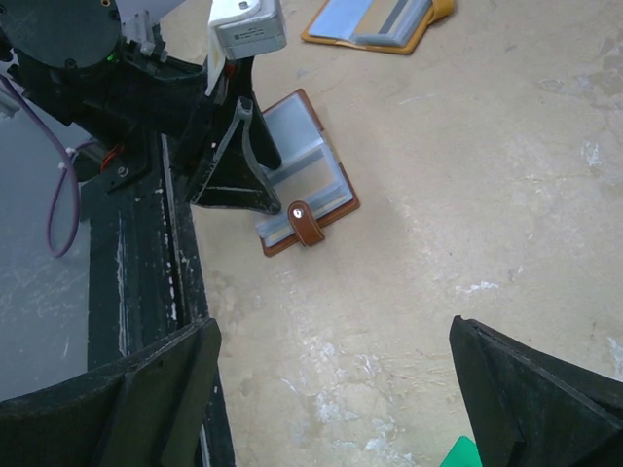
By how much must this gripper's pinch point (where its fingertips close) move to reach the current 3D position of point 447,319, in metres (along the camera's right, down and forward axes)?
(0.094, 0.027, 0.163)

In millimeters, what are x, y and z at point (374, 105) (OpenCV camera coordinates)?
(65, -132, 435)

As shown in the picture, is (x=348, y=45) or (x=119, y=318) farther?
(x=348, y=45)

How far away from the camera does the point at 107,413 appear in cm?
8.0

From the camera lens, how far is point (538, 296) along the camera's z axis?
11.27 inches

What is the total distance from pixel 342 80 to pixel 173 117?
0.222 meters

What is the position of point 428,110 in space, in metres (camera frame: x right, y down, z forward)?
(0.113, -0.119, 0.401)

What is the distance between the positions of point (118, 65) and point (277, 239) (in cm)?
19.2

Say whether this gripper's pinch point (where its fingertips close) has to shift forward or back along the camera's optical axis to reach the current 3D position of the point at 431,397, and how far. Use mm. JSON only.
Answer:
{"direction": "forward", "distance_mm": 145}

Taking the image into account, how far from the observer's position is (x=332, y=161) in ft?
1.350

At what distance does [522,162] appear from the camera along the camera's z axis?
0.334 meters

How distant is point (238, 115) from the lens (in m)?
0.304

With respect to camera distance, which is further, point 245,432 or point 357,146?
point 357,146

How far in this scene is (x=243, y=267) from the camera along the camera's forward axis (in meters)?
0.421

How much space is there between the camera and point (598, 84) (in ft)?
1.093

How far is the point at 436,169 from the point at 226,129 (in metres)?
0.182

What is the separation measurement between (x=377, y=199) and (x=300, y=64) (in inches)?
9.17

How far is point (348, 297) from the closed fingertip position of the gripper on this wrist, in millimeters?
210

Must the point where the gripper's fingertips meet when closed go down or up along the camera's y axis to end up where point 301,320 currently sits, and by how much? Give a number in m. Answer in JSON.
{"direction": "down", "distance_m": 0.037}

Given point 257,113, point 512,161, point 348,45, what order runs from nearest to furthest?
point 512,161 < point 257,113 < point 348,45

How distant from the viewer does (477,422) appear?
0.390 ft

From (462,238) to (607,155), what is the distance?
0.126 meters

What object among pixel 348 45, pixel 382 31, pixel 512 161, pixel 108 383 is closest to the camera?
pixel 108 383

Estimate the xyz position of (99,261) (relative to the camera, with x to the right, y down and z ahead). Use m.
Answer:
(-0.249, 0.033, 0.513)

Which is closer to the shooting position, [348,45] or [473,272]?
[473,272]

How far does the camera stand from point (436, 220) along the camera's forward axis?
0.347 m

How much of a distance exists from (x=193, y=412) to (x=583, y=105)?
36.7cm
